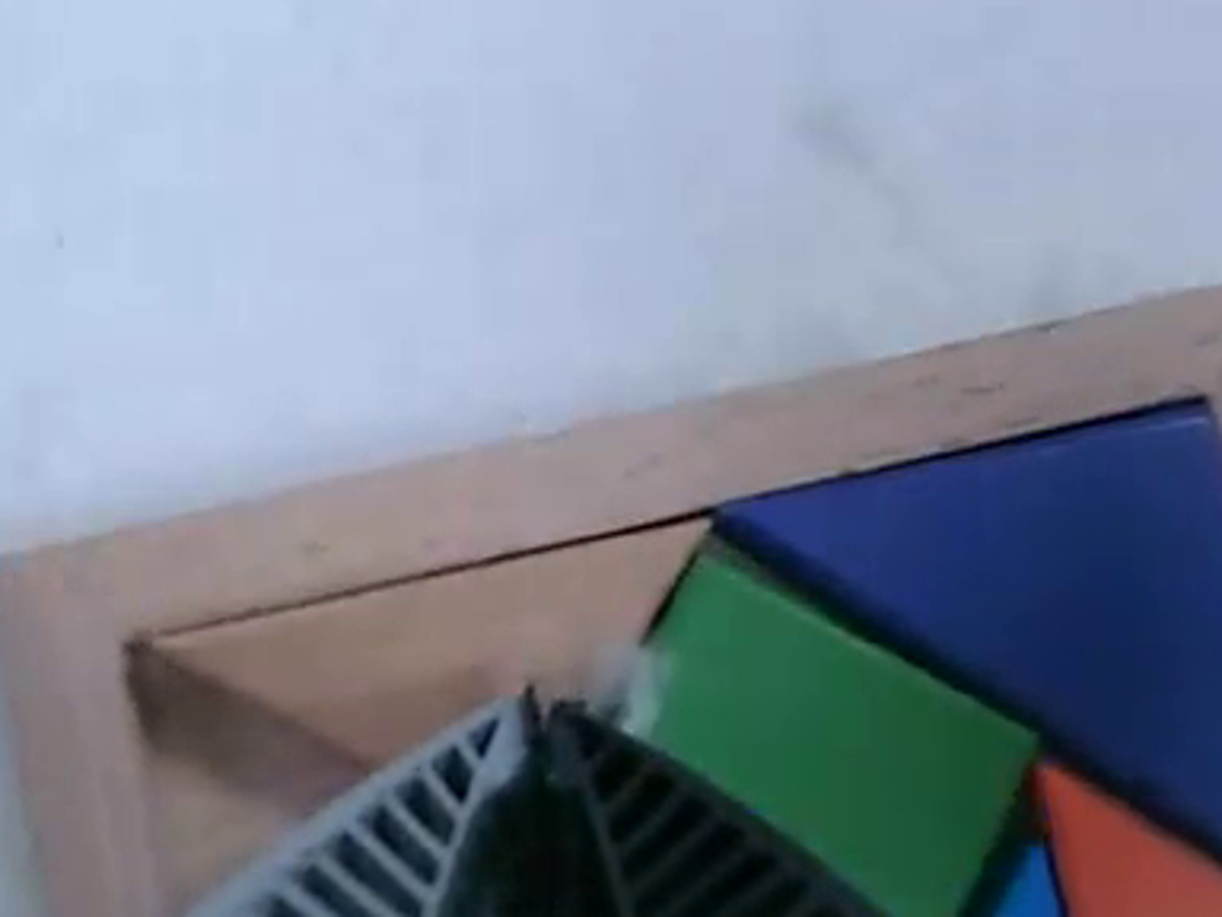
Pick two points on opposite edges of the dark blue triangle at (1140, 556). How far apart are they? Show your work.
True size: about 3.2 cm
Edge pixels: (1030, 722), (1221, 436)
Size in the image = sqrt((1221 - 1030)^2 + (722 - 436)^2) = 344 px
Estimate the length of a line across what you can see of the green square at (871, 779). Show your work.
True size: about 3.4 cm
Edge pixels: (657, 654), (990, 848)
Size in the image = sqrt((990 - 657)^2 + (848 - 654)^2) = 385 px
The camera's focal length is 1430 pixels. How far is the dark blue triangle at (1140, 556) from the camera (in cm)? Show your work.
Depth = focal length * true size / size in the image = 1430 * 3.2 / 344 = 13.3 cm
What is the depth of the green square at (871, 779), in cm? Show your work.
Depth = focal length * true size / size in the image = 1430 * 3.4 / 385 = 12.6 cm
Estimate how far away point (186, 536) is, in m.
0.125
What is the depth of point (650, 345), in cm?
14.0
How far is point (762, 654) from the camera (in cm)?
12.9
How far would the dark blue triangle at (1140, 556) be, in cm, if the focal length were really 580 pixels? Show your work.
Depth = focal length * true size / size in the image = 580 * 3.2 / 344 = 5.4 cm
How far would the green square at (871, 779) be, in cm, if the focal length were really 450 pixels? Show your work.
Depth = focal length * true size / size in the image = 450 * 3.4 / 385 = 4.0 cm
